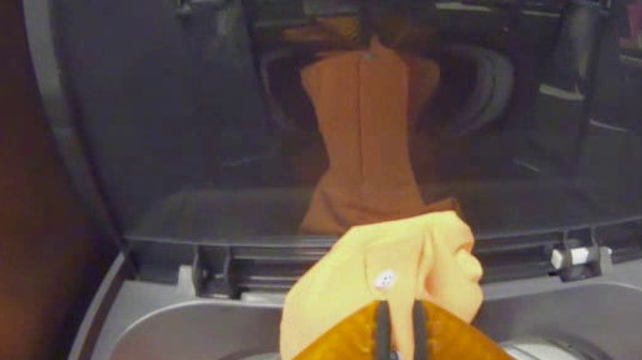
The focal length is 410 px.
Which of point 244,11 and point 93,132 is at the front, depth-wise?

Point 244,11

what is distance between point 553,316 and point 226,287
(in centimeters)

Roughly 21.2 centimetres

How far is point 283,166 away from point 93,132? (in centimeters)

Roughly 11.0 centimetres

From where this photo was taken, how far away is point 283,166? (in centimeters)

Roughly 20.9 centimetres

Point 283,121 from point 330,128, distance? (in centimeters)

Roughly 2.3 centimetres

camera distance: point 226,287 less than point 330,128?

No

